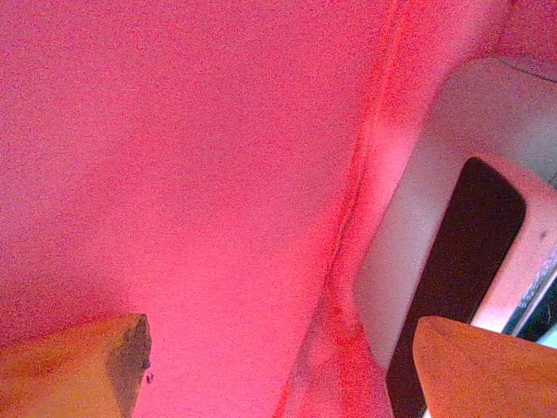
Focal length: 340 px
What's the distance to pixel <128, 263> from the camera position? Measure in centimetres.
Pixel <128, 263> sits 9.0 centimetres from the camera.

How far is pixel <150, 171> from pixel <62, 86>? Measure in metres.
The straight-line distance between pixel <150, 171> and pixel <62, 86> is 0.025 metres.

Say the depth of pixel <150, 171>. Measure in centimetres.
The depth of pixel <150, 171> is 8.4 centimetres.

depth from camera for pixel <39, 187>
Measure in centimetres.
Pixel <39, 187> sits 7.3 centimetres from the camera.

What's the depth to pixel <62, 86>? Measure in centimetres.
In this image, the depth of pixel <62, 86> is roughly 6.9 centimetres.

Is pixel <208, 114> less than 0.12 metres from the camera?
Yes.

